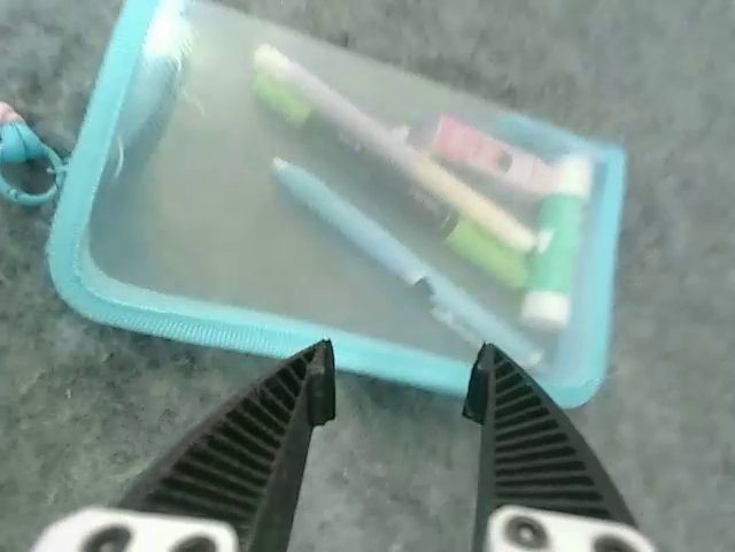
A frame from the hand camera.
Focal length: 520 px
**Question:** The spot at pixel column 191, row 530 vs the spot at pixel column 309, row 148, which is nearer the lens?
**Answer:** The spot at pixel column 191, row 530.

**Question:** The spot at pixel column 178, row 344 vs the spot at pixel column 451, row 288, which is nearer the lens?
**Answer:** The spot at pixel column 178, row 344.

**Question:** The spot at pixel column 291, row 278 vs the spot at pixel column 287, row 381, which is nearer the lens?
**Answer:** The spot at pixel column 287, row 381.

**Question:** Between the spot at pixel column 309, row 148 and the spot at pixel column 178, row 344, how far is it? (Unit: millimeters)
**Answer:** 96 mm.

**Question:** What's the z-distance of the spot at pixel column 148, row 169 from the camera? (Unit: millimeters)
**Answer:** 200 mm.

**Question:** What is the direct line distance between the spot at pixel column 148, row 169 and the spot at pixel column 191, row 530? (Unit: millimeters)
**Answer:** 160 mm.

